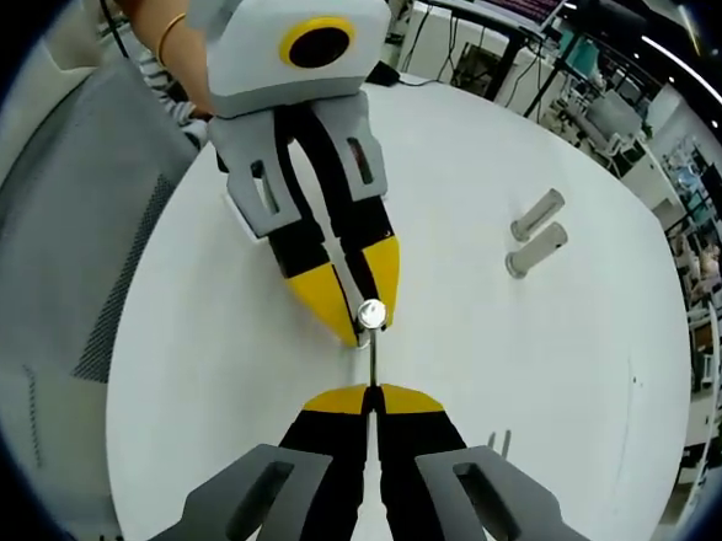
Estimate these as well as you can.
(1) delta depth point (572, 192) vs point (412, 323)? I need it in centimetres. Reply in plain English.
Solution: Depth difference is 11.6 cm.
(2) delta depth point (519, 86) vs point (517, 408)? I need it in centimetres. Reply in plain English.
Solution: Depth difference is 109.3 cm.
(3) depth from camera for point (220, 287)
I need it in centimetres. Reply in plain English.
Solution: Approximately 16.9 cm.
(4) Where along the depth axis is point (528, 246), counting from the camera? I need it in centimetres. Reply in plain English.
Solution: It's roughly 18.8 cm from the lens.
